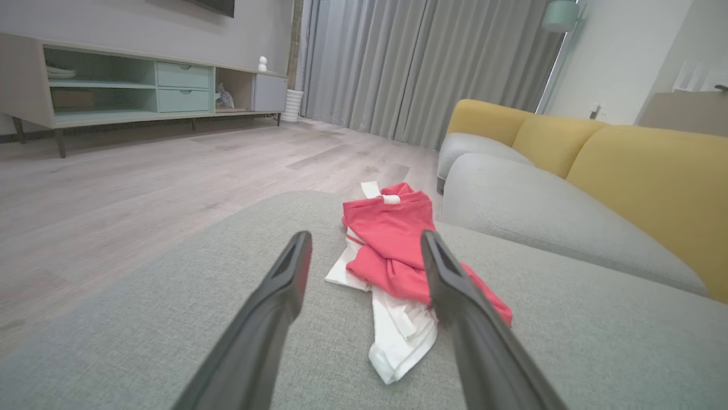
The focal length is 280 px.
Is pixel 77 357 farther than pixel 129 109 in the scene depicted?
No

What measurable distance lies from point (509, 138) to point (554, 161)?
3.409 feet

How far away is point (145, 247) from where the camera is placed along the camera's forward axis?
0.843 metres

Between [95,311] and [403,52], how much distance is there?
12.410 ft

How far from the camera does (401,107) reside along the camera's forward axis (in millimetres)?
3527

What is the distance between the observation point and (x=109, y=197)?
3.418 feet

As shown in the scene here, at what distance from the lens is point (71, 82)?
121.0 centimetres

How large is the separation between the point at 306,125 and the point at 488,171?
2657 mm

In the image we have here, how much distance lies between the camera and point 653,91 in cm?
142.5

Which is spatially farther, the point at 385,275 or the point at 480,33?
the point at 480,33

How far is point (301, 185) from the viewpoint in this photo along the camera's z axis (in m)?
1.519

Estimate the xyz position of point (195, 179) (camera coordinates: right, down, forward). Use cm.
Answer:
(-82.0, -19.0, 133.9)

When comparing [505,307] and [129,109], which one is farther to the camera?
[129,109]

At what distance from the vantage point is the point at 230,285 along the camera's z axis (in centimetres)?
25.9

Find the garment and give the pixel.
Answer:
(393,245)

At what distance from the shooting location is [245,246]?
12.62 inches

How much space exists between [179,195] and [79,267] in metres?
0.507

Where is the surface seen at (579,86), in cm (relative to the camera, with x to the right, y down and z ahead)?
(180.9, -110.3, 226.5)
